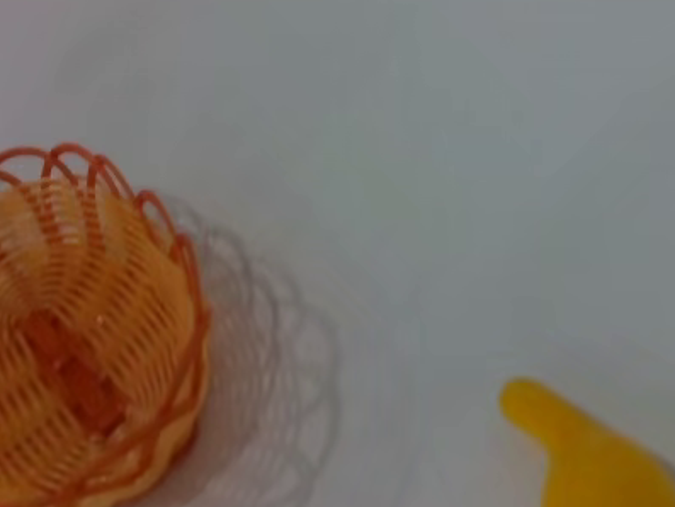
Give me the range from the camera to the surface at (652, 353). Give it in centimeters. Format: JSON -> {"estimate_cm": 28.3}
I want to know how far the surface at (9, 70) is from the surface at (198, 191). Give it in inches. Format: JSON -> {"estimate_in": 7.7}
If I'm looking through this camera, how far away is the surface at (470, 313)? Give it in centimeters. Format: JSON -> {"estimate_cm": 31.8}
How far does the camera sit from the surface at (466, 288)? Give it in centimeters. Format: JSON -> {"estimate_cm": 32.5}
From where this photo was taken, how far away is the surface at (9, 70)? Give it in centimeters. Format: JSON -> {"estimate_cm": 55.1}
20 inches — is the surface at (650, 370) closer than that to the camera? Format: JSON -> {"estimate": true}
